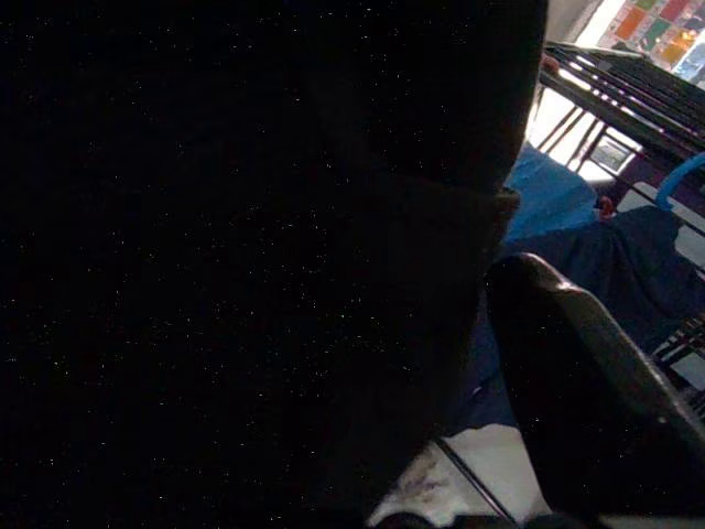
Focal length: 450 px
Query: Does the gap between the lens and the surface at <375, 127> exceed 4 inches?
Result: no
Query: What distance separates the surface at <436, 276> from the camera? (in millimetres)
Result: ~83 millimetres
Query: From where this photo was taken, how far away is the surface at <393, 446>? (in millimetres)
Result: ~94 millimetres
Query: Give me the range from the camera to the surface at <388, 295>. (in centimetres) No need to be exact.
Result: ~8 centimetres
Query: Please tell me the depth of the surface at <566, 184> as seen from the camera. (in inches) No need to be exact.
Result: ~21 inches
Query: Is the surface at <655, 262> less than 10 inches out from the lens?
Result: no
